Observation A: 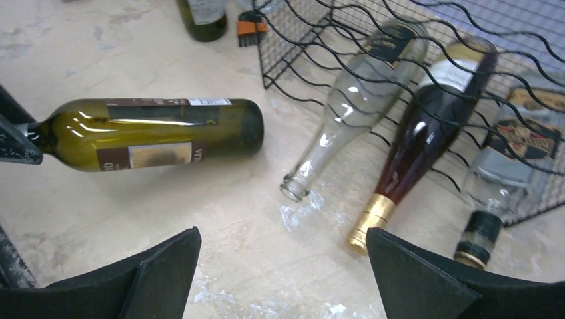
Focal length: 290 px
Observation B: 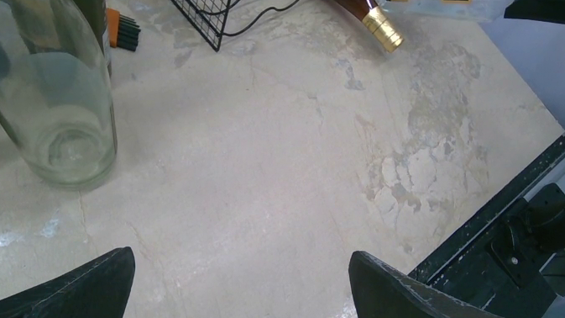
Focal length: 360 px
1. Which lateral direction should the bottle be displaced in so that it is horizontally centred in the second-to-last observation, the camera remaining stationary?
left
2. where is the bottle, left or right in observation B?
left
